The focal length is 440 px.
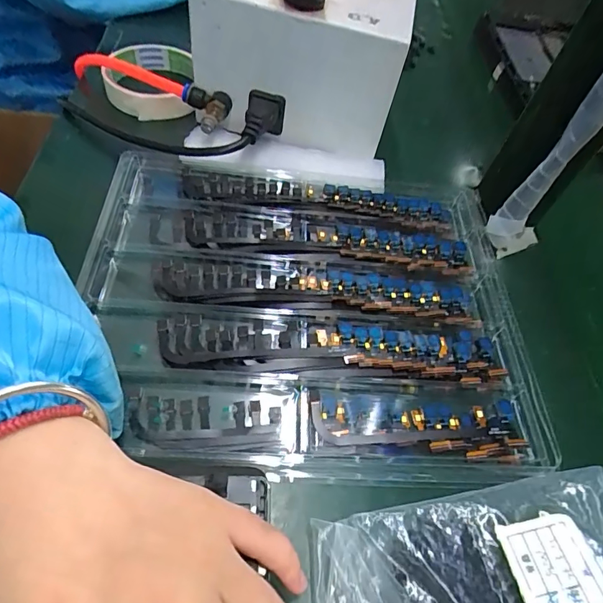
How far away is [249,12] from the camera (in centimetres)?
27.7

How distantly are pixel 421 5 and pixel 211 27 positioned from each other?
0.235 m

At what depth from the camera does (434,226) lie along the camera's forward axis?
318mm

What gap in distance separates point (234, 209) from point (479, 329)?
179 mm

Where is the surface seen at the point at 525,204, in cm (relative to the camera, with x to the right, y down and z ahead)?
(14.8, -6.4, 29.2)

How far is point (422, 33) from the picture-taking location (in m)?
0.448

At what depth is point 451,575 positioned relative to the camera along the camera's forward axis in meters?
0.198

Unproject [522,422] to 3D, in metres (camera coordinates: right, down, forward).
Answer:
(0.119, 0.065, 0.239)

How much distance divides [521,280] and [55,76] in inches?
26.23

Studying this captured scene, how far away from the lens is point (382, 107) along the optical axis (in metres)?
0.345

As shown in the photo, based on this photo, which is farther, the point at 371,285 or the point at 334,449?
the point at 371,285

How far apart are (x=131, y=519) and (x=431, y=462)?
151mm

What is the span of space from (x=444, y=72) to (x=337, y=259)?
297mm

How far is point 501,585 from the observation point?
197 mm

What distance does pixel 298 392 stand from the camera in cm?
24.2

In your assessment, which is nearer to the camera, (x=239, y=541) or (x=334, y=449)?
(x=239, y=541)

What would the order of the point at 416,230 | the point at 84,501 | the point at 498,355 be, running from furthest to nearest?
the point at 416,230
the point at 498,355
the point at 84,501

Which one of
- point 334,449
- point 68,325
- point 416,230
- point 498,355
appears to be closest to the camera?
point 68,325

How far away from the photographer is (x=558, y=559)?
0.198 meters

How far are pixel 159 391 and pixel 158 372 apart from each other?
0.42 inches

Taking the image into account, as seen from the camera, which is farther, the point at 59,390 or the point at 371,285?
the point at 371,285

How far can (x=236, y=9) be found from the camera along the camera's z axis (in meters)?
0.277

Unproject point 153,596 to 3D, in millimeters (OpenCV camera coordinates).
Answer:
(-45, 90, 136)
